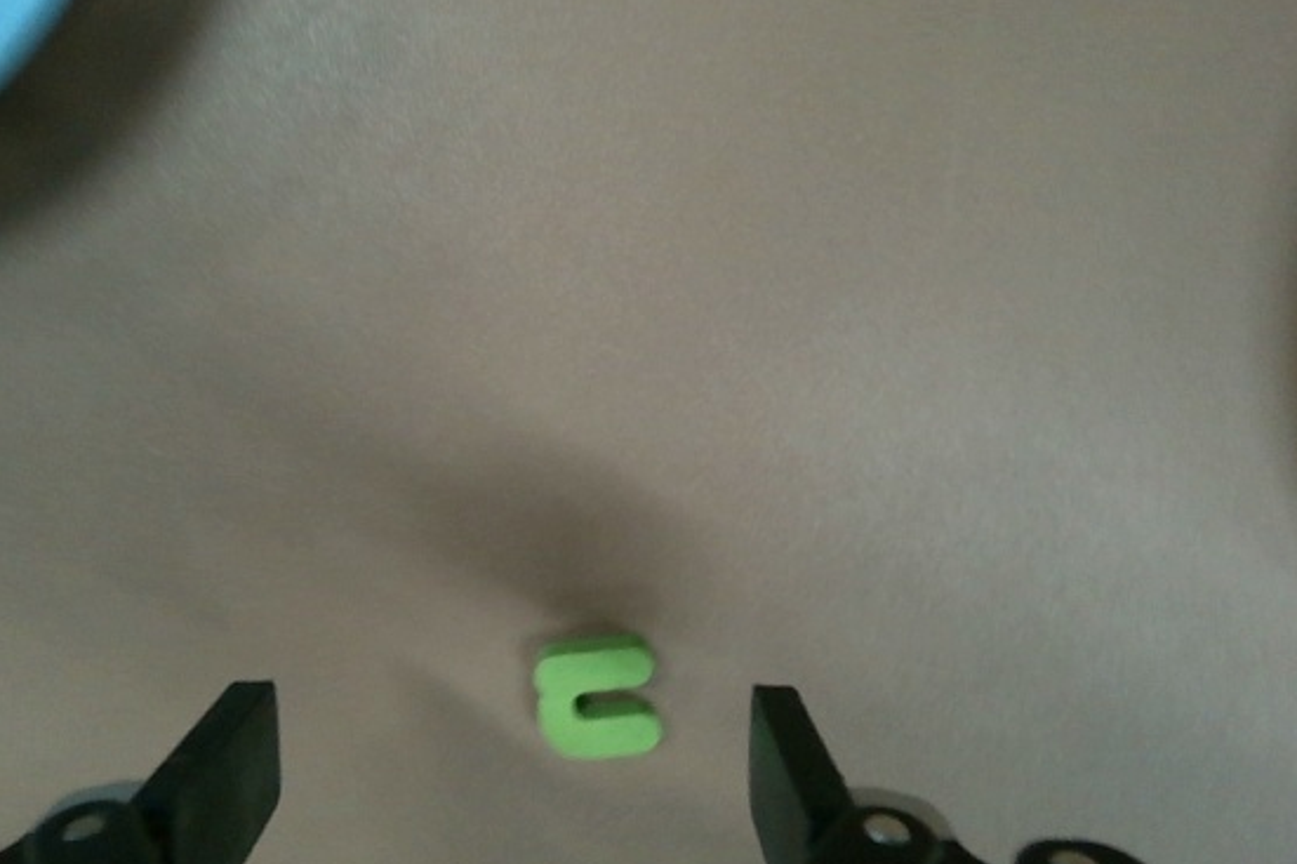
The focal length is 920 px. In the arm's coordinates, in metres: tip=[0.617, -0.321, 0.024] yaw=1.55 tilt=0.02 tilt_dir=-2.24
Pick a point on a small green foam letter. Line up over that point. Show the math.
Small green foam letter: at (592, 719)
Where the gripper would land: (523, 685)
Gap right in the image ≈ 0.014 m
Gap up in the image ≈ -0.005 m
Image right, in the arm's axes = (cos(yaw), sin(yaw)) = (cos(1.55), sin(1.55)) = (0.021, 1.000)
Image up, in the arm's axes = (-sin(yaw), cos(yaw)) = (-1.000, 0.021)
Move = gap right × image right + gap up × image up = 0.014 × (0.021, 1.000) + (-0.005) × (-1.000, 0.021) = (0.005, 0.014) m
Goal = tip + move = (0.617, -0.321) + (0.005, 0.014) = (0.622, -0.307) m
Length of the move = √(0.005² + 0.014²) = 0.015 m
Lined up before the move (within 0.02 m)? 0.015 < 0.02, so yes
